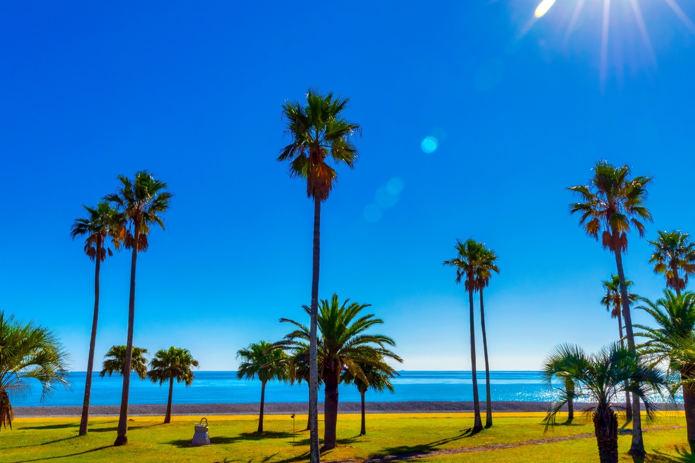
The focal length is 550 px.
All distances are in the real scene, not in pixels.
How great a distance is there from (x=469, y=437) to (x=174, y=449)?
62.3ft

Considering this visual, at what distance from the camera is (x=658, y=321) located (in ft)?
107

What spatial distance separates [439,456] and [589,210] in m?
15.8

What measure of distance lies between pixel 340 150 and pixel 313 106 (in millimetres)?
2320

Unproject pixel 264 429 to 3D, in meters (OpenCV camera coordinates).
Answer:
(-6.57, 15.58, 45.04)

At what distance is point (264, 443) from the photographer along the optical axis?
35749mm

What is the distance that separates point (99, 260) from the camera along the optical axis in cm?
3867

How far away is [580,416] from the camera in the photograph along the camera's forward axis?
54.1 m

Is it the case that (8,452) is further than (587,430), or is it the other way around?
(587,430)

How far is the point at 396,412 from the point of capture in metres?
67.0

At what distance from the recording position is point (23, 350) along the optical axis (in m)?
20.2

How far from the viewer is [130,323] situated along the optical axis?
35010 mm

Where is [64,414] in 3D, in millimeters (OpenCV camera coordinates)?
(-29865, 19150, 59730)

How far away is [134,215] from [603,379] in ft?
93.6

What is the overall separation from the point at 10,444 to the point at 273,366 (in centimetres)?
1701

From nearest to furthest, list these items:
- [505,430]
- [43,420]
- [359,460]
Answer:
[359,460], [505,430], [43,420]

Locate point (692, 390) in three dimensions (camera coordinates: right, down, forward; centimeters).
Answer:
(1810, 827, 2969)

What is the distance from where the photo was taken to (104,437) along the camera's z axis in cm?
3741

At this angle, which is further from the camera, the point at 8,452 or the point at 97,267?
the point at 97,267

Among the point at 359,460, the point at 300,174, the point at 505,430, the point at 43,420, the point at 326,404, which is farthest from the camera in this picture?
the point at 43,420

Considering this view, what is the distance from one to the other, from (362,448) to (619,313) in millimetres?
29205

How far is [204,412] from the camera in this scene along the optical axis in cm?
6387

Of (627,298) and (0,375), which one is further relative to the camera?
(627,298)
